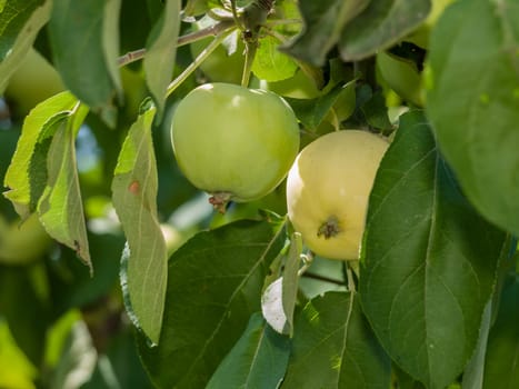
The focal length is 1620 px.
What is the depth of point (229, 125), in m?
0.681
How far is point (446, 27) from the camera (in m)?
0.556
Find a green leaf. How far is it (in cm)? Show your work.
Location: (141, 227)
Edge pixels: (139, 116), (155, 342)
Apparent size = sqrt((155 - 139)^2 + (342 - 116)^2) = 227 px
Actual size ≈ 9.8 cm
Depth = focal length * actual size / apparent size = 1620 * 9.8 / 227 = 69.9 cm
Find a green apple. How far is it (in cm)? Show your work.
Location: (235, 141)
Edge pixels: (172, 121), (293, 159)
Apparent size = sqrt((293 - 172)^2 + (159 - 121)^2) = 127 px
Actual size ≈ 5.4 cm
Depth = focal length * actual size / apparent size = 1620 * 5.4 / 127 = 68.9 cm
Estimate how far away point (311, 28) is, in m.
0.581
